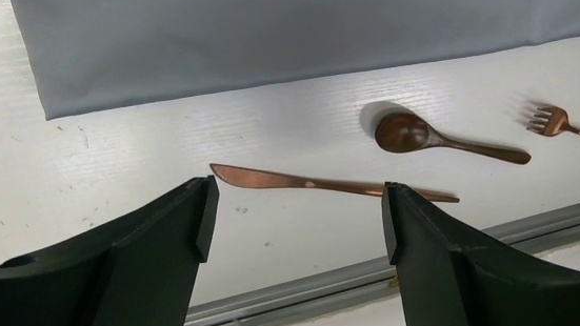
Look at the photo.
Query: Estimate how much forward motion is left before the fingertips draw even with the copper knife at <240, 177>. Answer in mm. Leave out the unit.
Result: 88
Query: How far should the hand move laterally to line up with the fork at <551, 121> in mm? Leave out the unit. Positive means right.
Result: +207
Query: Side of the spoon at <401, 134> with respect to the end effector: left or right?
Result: right
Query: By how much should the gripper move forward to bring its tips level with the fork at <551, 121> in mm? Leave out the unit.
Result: 157
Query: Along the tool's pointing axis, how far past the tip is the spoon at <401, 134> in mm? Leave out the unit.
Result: 116
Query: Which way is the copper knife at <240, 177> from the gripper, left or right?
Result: left
